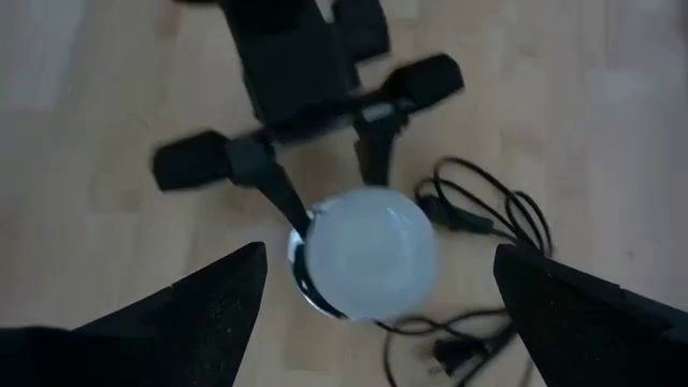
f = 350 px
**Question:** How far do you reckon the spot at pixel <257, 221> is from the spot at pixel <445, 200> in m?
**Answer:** About 0.158 meters, straight-line.

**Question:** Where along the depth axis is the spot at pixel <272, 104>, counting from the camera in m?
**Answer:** It's about 0.175 meters away.

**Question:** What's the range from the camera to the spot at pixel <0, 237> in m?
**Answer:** Depth: 0.263 meters.

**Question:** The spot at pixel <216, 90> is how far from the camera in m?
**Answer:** About 0.309 meters from the camera.

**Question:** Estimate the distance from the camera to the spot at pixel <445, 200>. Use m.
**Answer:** 0.299 meters or so.

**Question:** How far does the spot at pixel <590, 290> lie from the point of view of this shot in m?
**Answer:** I'd estimate 0.073 meters.

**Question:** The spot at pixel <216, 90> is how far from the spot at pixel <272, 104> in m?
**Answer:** About 0.161 meters apart.

